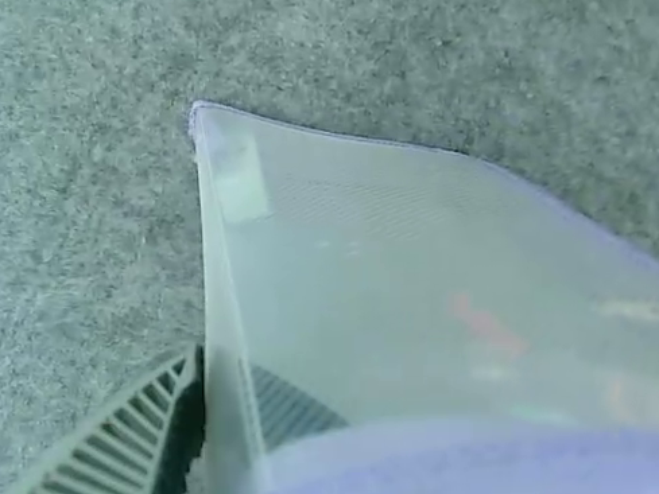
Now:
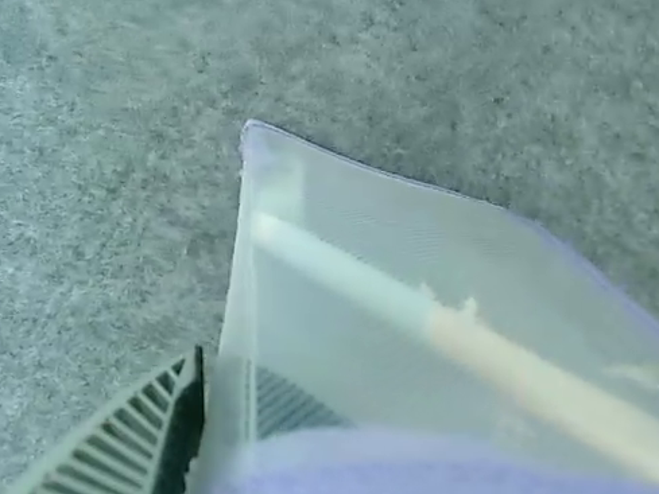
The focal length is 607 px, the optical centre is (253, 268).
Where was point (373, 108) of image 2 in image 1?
[319, 69]
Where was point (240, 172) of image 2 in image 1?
[193, 157]
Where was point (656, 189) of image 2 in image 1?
[627, 111]
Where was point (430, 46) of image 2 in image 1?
out of view
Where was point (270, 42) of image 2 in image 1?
[202, 17]
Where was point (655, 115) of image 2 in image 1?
[616, 34]
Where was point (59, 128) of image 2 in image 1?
[1, 134]
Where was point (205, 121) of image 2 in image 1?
[147, 107]
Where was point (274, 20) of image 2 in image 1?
out of view
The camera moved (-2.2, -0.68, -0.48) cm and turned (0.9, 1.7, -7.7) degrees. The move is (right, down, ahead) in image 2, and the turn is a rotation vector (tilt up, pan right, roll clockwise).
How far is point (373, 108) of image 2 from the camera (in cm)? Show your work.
Same point in image 1: (319, 69)
Lens distortion: small
With the camera's turn undone = (319, 69) rotated by (-0.9, -1.7, 7.7) degrees = (326, 89)
Disparity in x = 326 − 373 = -47 px
Pixels from centre = 326 − 253 = 73 px
Depth = (focal length × move right − pixels from centre × move ahead) ÷ disparity = (607 × (-2.2) − 73 × (-0.48)) ÷ (-47) = (-1335.4 − (-35.04)) ÷ (-47) = -1300.36 ÷ (-47) = 27.7 cm
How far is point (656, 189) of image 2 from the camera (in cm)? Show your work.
Same point in image 1: (627, 111)
Lens distortion: small
With the camera's turn undone = (627, 111) rotated by (-0.9, -1.7, 7.7) degrees = (618, 173)
Disparity in x = 618 − 656 = -38 px
Pixels from centre = 618 − 253 = 365 px
Depth = (focal length × move right − pixels from centre × move ahead) ÷ disparity = (607 × (-2.2) − 365 × (-0.48)) ÷ (-38) = (-1335.4 − (-175.2)) ÷ (-38) = -1160.2 ÷ (-38) = 30.5 cm
